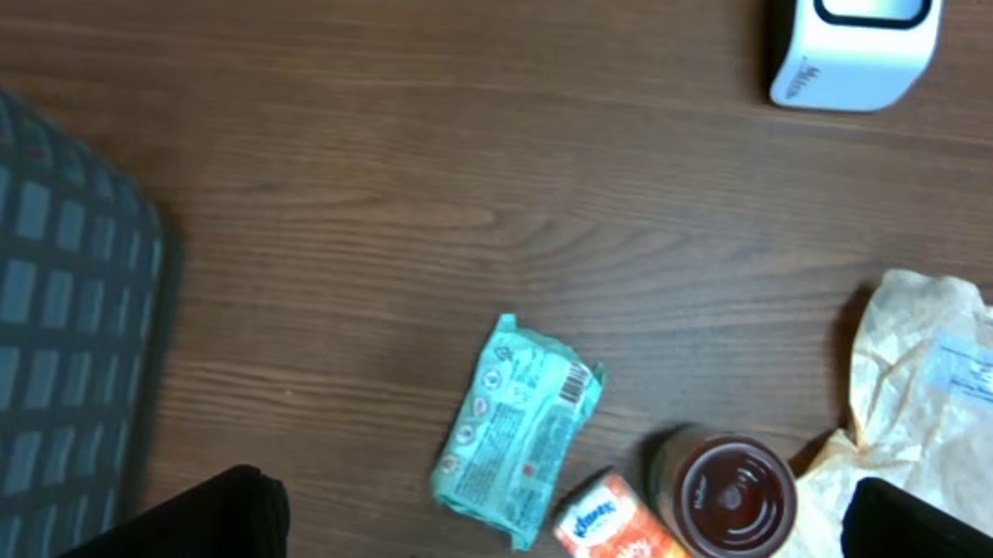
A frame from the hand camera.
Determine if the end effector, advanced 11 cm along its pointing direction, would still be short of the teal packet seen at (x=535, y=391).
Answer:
yes
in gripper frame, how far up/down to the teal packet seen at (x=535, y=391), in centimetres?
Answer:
down: 14.3 cm
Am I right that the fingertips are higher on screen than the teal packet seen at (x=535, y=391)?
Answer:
no
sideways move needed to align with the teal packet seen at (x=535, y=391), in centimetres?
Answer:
left: 1.5 cm
